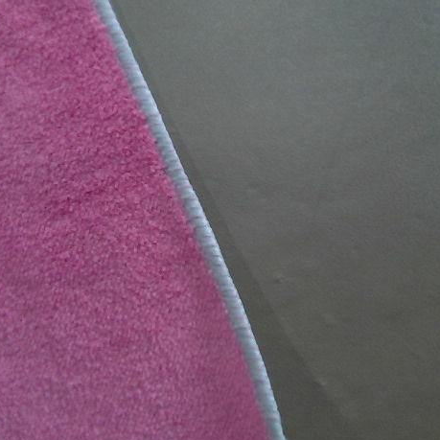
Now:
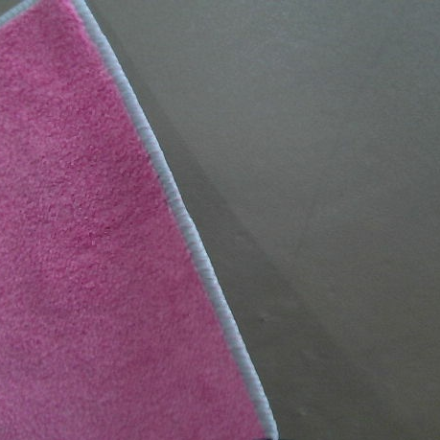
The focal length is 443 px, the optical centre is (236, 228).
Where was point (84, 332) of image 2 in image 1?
[56, 307]
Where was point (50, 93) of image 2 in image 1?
[31, 37]
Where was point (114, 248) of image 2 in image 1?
[95, 216]
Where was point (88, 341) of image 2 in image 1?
[60, 318]
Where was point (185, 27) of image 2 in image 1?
out of view
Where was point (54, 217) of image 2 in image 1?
[28, 177]
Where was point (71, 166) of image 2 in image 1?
[50, 121]
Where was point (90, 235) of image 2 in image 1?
[68, 199]
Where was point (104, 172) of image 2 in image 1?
[88, 130]
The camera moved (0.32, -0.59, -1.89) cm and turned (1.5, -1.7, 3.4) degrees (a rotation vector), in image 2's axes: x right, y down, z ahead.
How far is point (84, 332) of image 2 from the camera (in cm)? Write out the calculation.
Match in image 1: (56, 307)
Lens distortion: small
Without the rotation = (56, 307) rotated by (-1.5, 1.7, -3.4) degrees = (76, 328)
Parallax in x = 76 - 84 = -8 px, too small to triangulate
Estimated depth: about 19.3 cm
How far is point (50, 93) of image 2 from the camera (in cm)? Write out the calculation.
Match in image 1: (31, 37)
Lens distortion: small
Without the rotation = (31, 37) rotated by (-1.5, 1.7, -3.4) degrees = (38, 65)
Parallax in y = 65 - 93 = -28 px
Pixels from centre = 65 - 228 = -163 px
Depth = (focal length * move down - pixels from centre * move ahead) / parallax = (443 * (-0.59) - (-163) * (-1.89)) / (-28) = (-261.37 - 308.07) / (-28) = -569.44 / (-28) = 20.3 cm
